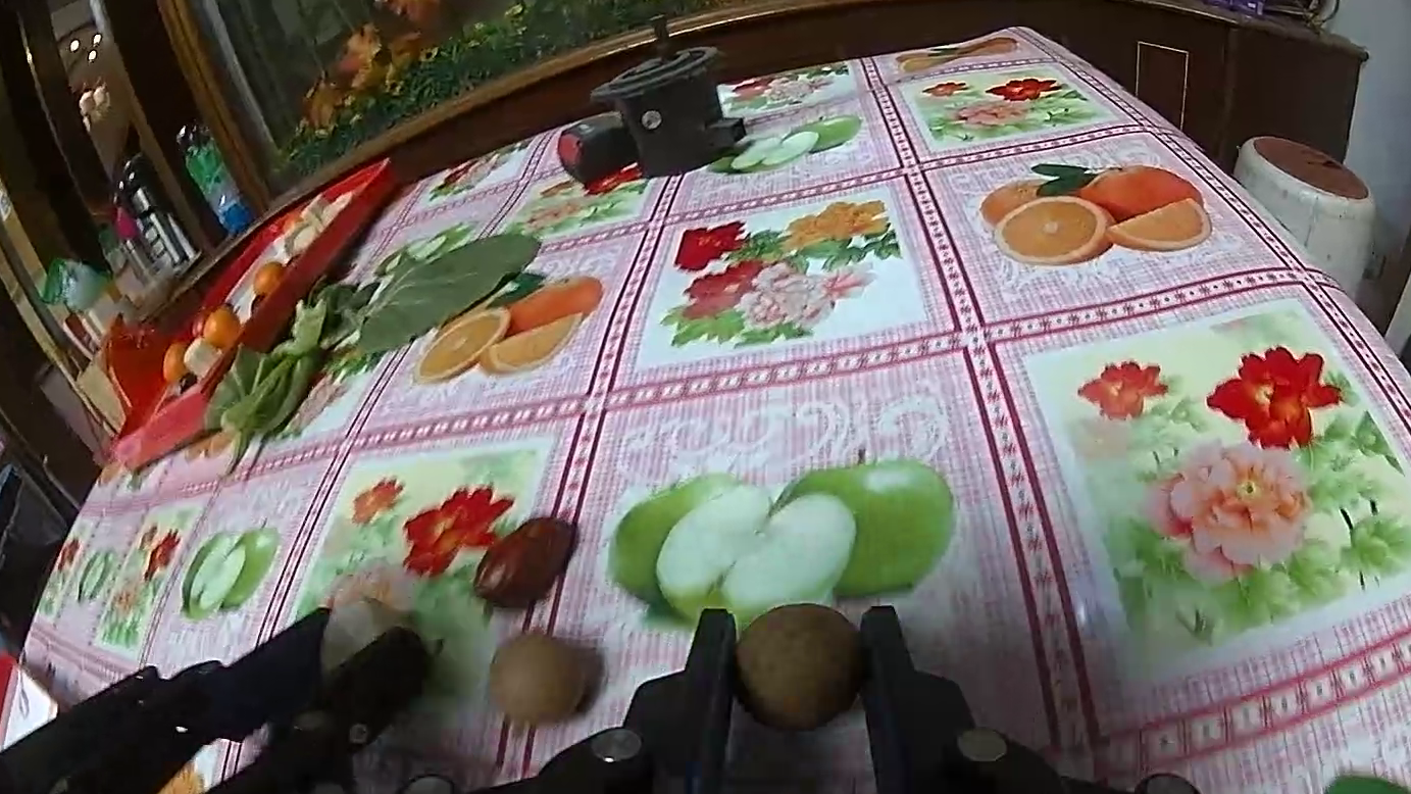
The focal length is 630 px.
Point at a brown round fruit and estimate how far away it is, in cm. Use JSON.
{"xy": [801, 666], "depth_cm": 9.9}
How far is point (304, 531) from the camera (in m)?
0.186
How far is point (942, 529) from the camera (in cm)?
14.1
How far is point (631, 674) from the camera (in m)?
0.134
